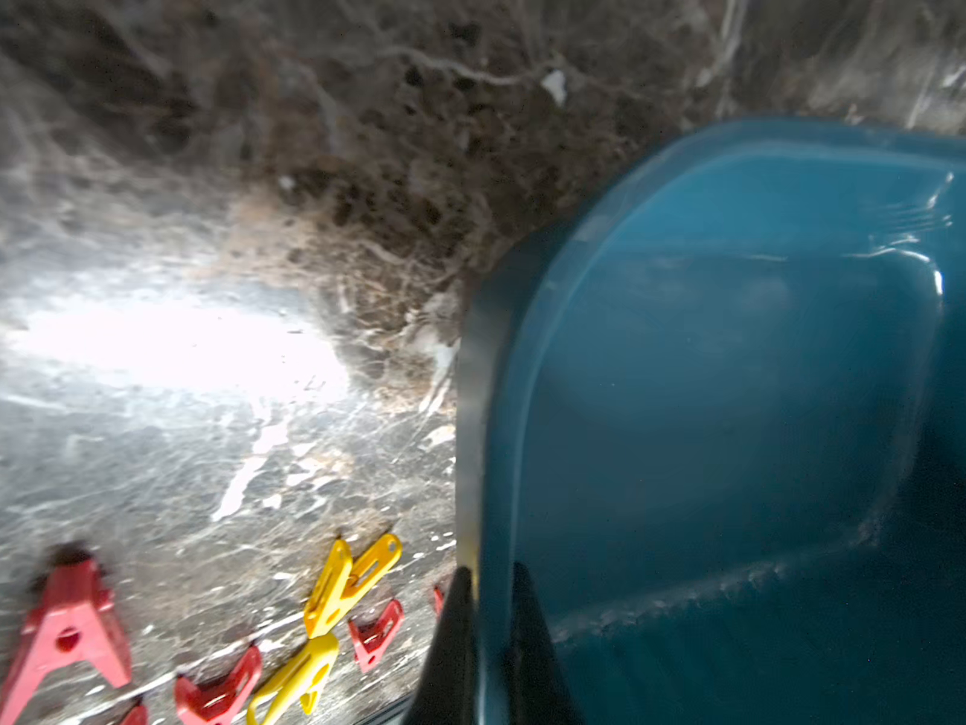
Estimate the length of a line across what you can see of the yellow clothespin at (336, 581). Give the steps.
Real size ≈ 4.9 cm
Edge pixels: (304, 614), (383, 534)
Apparent size = √((383 - 304)² + (614 - 534)²) = 112 px
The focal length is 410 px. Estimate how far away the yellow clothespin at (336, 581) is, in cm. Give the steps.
Distance = focal length · real size / apparent size = 410 · 4.9 / 112 = 17.9 cm
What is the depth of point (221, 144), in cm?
7.5
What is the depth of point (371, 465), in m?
0.154
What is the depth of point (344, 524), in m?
0.168
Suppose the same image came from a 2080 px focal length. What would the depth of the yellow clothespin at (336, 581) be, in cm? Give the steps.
Distance = focal length · real size / apparent size = 2080 · 4.9 / 112 = 91.0 cm
